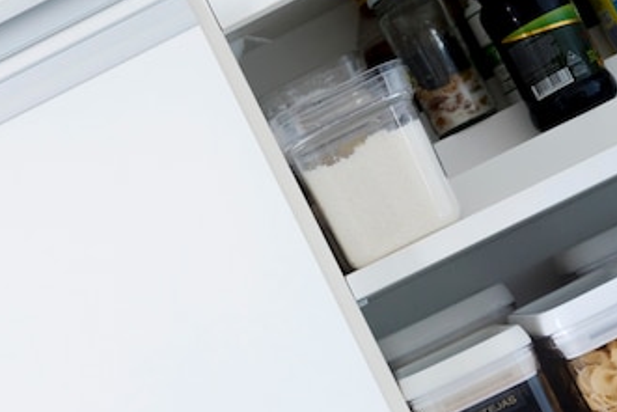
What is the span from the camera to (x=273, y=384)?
0.81 m

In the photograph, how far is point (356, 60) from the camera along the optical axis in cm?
109

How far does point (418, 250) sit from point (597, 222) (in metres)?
0.41

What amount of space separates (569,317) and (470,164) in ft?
0.81

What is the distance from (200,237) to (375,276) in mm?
148

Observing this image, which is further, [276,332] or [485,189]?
[485,189]

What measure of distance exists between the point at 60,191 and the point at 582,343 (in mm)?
450

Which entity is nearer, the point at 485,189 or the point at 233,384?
the point at 233,384

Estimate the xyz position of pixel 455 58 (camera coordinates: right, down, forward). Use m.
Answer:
(0.15, -0.15, 1.07)

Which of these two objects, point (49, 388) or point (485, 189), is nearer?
point (49, 388)

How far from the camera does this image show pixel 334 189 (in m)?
0.87

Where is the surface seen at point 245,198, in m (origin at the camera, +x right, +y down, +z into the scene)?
(-0.05, -0.01, 0.82)

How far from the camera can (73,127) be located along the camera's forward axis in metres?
0.82

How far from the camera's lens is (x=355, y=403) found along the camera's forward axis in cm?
81

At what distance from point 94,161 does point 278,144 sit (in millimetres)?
155

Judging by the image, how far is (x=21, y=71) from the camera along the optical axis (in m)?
0.85

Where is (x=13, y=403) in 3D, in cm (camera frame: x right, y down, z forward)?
(-23, 16, 80)

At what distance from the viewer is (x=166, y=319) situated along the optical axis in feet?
2.66

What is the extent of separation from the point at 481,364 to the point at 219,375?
0.74 feet

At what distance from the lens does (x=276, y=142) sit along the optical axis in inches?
32.4

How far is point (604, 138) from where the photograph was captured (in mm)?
1050
